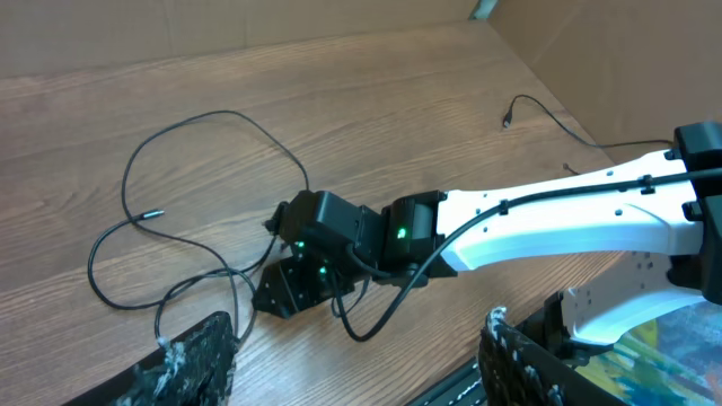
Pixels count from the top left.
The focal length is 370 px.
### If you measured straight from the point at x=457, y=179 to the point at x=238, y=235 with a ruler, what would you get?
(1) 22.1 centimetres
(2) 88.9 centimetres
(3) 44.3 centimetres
(3) 44.3 centimetres

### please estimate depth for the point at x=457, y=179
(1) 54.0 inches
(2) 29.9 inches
(2) 29.9 inches

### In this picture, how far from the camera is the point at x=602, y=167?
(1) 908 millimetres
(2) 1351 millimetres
(1) 908 millimetres

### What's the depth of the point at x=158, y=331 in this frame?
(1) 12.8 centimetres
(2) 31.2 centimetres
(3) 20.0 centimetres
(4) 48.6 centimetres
(4) 48.6 centimetres

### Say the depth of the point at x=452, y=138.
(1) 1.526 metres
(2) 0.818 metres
(2) 0.818 metres

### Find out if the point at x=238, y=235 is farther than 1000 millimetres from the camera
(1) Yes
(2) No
(2) No

